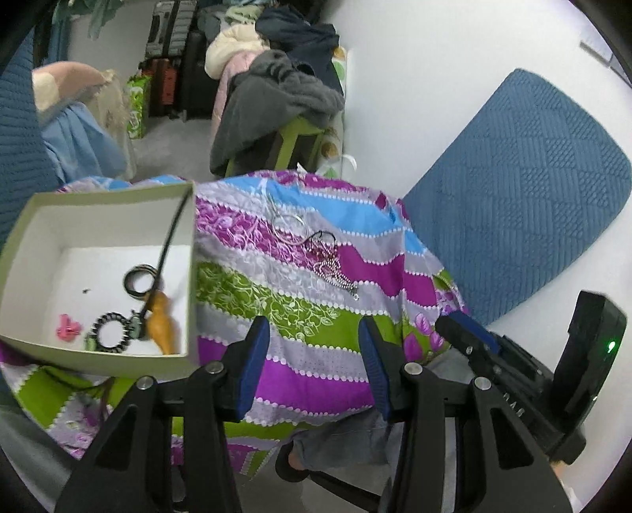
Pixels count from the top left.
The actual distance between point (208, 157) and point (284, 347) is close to 1.142 meters.
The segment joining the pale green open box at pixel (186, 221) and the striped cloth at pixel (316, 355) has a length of 0.220 meters.
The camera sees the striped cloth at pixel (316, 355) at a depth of 0.271 meters.
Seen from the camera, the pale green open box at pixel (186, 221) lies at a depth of 0.254 meters.
